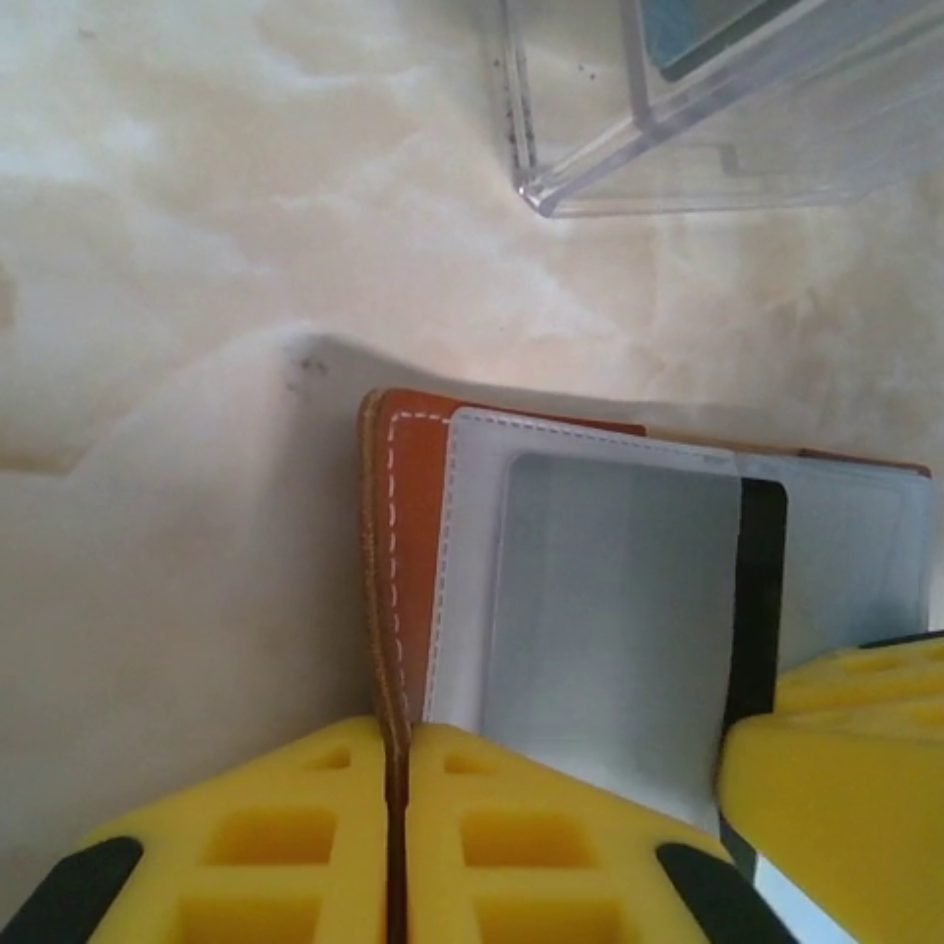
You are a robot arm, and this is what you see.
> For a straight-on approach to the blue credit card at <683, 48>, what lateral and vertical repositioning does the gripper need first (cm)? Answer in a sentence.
The horizontal and vertical correction to target the blue credit card at <683, 48> is 2.8 centimeters right and 7.7 centimeters up.
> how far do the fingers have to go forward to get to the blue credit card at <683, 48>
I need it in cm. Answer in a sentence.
The along-axis distance from the fingertips to the blue credit card at <683, 48> works out to 1.8 centimeters.
